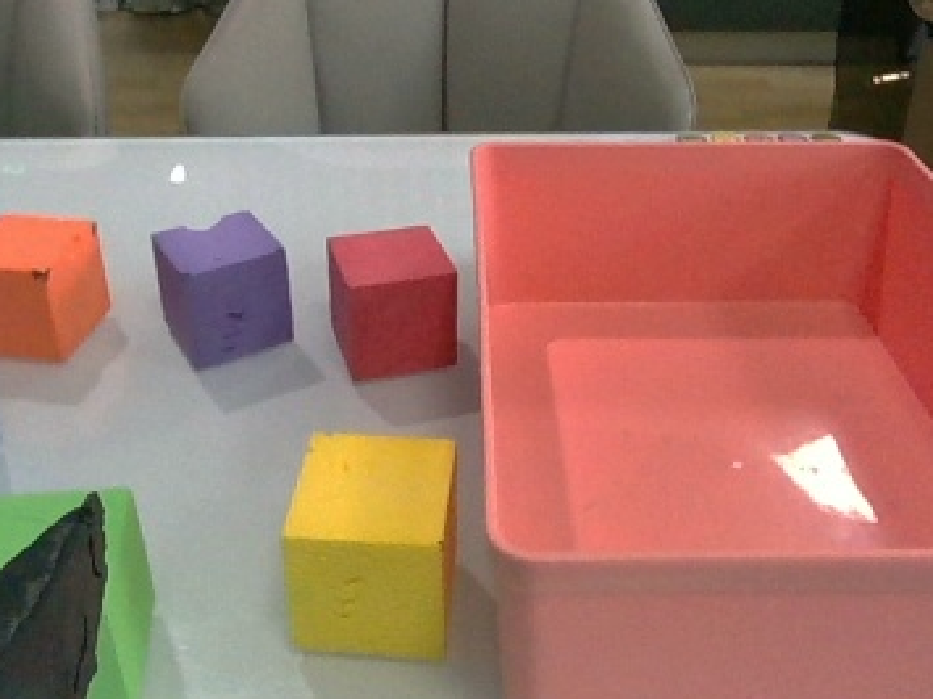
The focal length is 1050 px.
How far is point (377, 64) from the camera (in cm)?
106.5
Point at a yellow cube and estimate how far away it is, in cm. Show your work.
Location: (371, 516)
Endpoints: (362, 652), (376, 437)
Apparent span = sqrt((376 - 362)^2 + (652 - 437)^2) = 215 px
Physical span: about 8.4 cm
Depth = focal length * physical span / apparent span = 1050 * 8.4 / 215 = 41.0 cm
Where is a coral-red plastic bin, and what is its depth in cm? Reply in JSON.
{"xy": [768, 363], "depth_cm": 57.9}
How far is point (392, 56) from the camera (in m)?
1.064
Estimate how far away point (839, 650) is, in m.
0.333
